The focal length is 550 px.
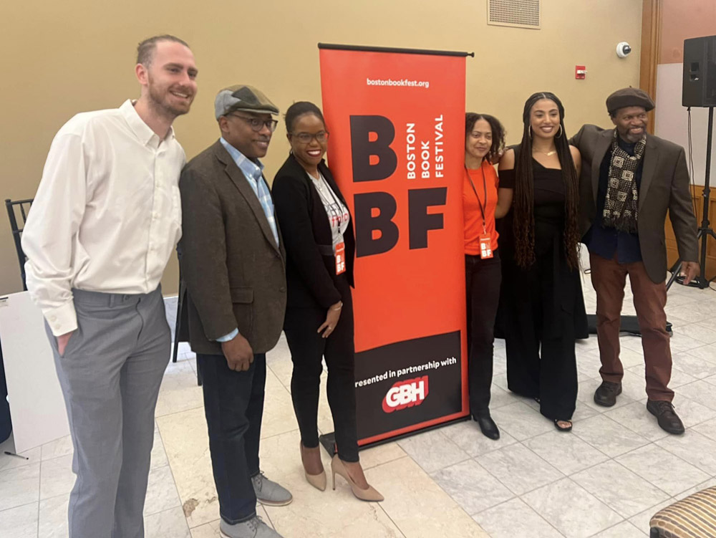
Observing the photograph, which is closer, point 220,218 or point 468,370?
point 220,218

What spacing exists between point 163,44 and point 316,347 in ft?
3.84

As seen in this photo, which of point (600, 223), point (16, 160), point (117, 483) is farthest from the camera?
point (16, 160)

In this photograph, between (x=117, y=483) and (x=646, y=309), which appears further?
(x=646, y=309)

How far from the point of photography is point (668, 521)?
1234 millimetres

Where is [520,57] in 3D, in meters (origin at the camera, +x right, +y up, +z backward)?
(1.53, 2.00, -5.18)

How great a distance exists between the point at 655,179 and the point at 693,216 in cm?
25

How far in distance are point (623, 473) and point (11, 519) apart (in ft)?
8.40

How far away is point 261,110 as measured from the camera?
1729 millimetres

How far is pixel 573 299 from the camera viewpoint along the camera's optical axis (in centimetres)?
266

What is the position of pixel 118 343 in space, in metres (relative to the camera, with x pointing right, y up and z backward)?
(-0.67, -0.21, -1.54)

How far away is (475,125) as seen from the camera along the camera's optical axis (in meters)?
2.47

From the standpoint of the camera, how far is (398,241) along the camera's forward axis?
248cm

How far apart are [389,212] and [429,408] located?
103cm

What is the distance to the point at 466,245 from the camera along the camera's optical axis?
8.53 feet

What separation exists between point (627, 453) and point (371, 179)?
170 centimetres

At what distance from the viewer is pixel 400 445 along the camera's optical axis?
2646mm

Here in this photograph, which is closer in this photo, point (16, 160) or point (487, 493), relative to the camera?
point (487, 493)

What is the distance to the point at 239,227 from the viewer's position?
1730 millimetres

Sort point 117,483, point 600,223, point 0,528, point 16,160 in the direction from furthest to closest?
point 16,160 > point 600,223 > point 0,528 > point 117,483

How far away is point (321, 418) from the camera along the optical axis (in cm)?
298

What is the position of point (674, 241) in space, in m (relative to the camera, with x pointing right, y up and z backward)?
(3.20, 0.28, -5.55)

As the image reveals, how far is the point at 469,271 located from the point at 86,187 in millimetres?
1741
